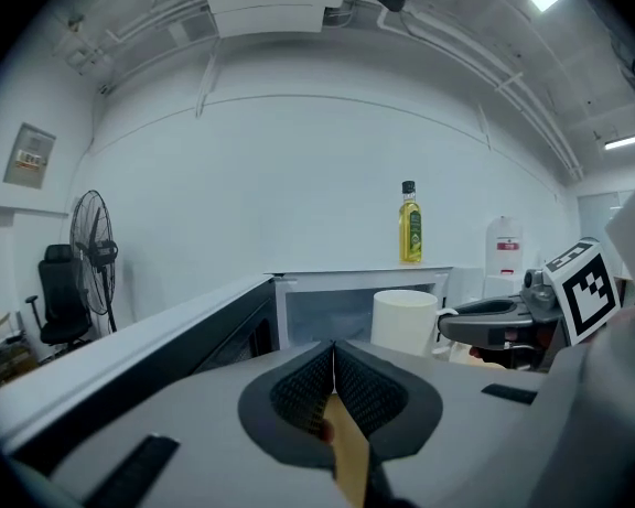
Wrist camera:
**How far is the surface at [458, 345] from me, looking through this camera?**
0.250 m

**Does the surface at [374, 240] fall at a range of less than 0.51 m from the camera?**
no

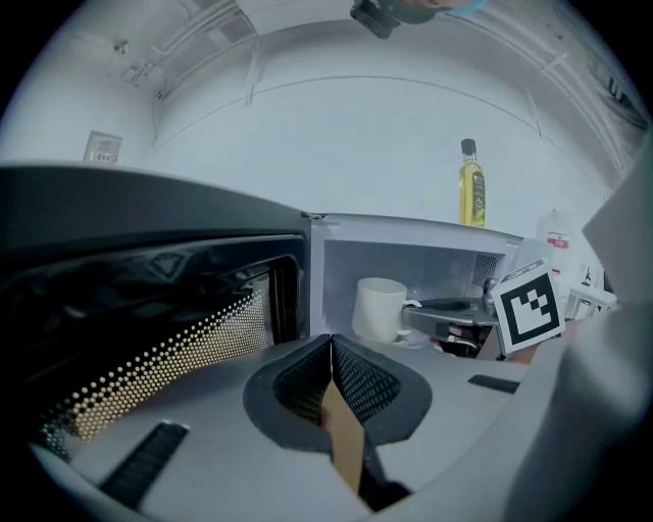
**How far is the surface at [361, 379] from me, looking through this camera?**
0.072 m

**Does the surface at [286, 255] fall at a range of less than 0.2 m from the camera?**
yes

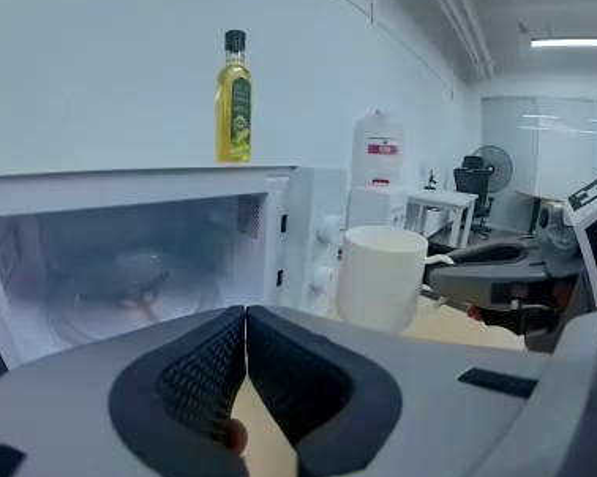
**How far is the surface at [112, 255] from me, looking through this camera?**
0.378 m

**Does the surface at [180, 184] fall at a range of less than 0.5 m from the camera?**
yes

